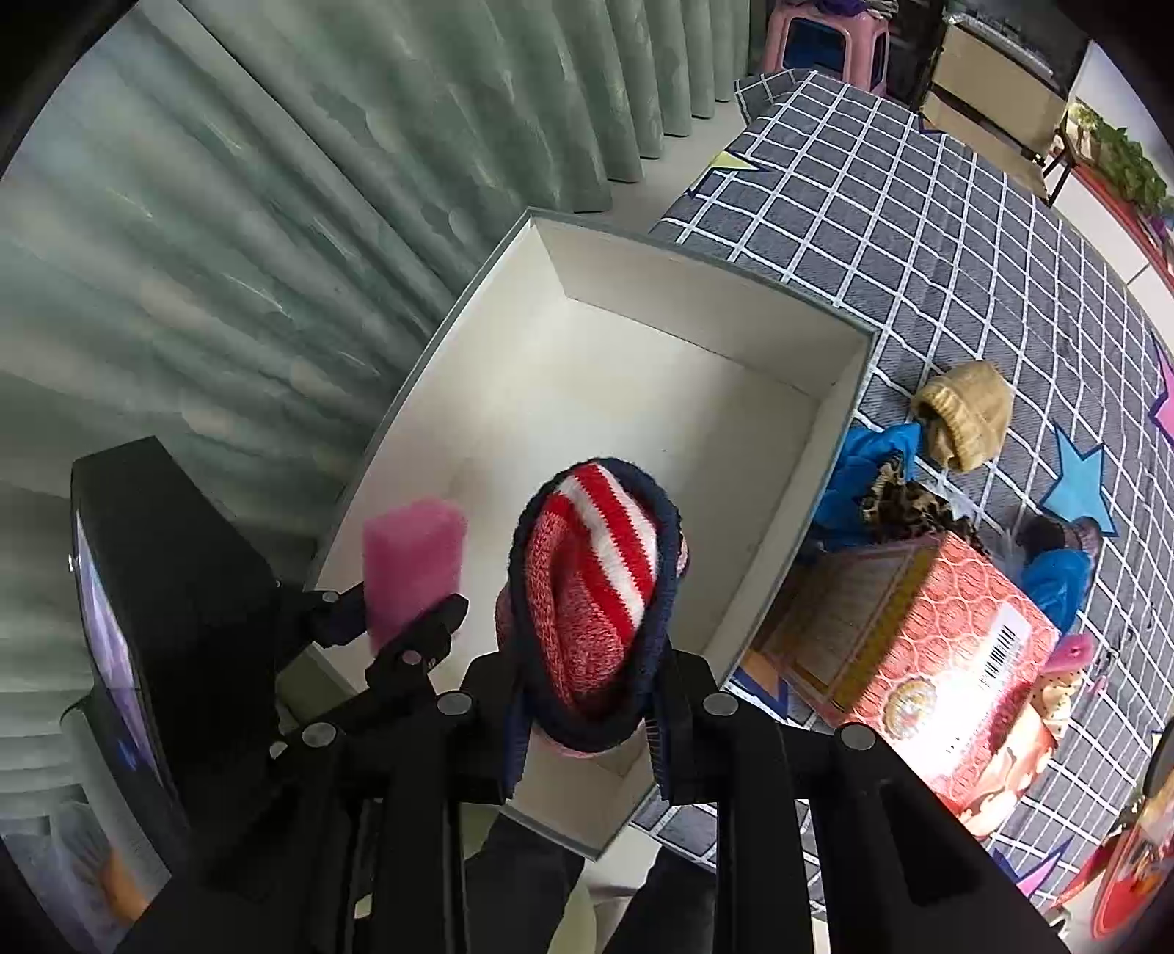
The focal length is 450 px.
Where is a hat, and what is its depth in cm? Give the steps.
Position in the image: (595, 580)
Edges: (507, 582), (667, 623)
Apparent size = √((667 − 507)² + (623 − 582)²) = 165 px
Physical size ≈ 3.5 cm
Distance = focal length × physical size / apparent size = 450 × 3.5 / 165 = 9.5 cm
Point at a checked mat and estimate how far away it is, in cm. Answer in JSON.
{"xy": [918, 243], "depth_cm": 26.3}
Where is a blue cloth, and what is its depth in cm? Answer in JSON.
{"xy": [874, 470], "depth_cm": 21.1}
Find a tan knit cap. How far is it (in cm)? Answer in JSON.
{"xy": [962, 415], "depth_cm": 21.3}
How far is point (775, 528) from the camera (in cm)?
23.2
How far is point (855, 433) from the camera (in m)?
0.222
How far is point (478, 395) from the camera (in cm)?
27.9
